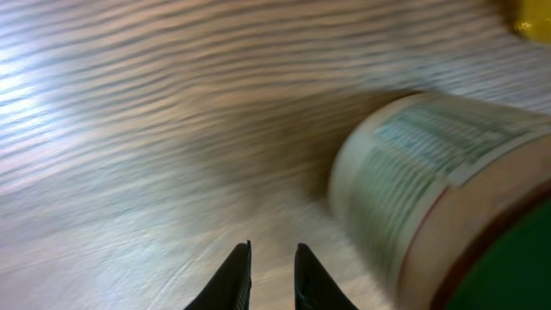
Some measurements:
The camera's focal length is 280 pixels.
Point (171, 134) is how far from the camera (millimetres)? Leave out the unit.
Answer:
92
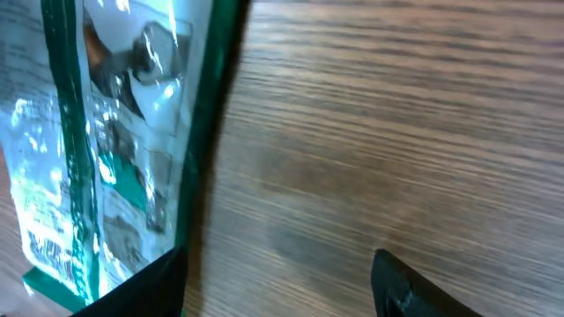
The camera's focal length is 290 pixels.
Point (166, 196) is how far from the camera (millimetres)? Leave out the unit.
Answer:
133
